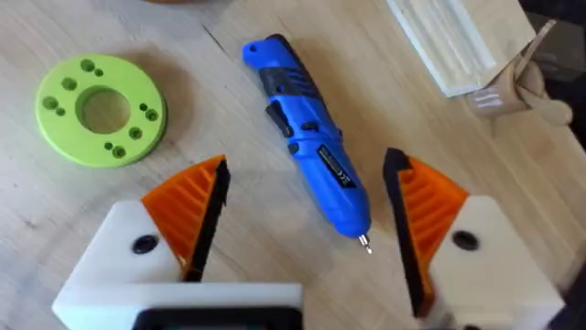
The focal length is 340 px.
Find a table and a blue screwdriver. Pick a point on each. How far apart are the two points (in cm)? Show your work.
Table: at (211, 82), depth ≈ 30.9 cm
Blue screwdriver: at (308, 145), depth ≈ 30.0 cm
Gap across the image ≈ 10.6 cm
Depth gap = 30.9 − 30.0 = 0.9 cm
Distance = √(gap across the image² + depth gap²) = √(10.6² + 0.9²) = 10.6 cm
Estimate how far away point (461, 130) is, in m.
0.417
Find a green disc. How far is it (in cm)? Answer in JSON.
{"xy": [102, 109], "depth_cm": 27.2}
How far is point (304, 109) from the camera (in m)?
0.300
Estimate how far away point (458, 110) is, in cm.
41.6
